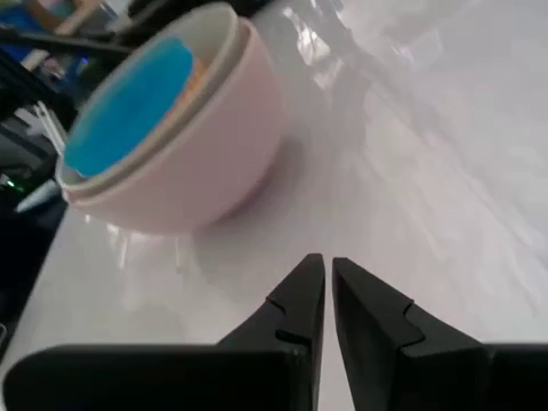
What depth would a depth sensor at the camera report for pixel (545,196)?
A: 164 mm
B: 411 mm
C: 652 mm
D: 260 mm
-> A
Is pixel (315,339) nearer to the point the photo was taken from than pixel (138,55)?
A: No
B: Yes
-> B
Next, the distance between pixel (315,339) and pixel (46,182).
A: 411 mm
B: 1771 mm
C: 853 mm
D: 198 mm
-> C
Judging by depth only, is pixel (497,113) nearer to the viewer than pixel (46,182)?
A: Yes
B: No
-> A
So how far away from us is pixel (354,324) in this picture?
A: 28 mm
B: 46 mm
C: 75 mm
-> C
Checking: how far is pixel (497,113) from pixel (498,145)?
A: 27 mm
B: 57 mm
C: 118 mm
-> A
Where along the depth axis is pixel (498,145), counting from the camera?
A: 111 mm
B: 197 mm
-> B
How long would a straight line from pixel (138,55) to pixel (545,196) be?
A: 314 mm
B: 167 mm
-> A
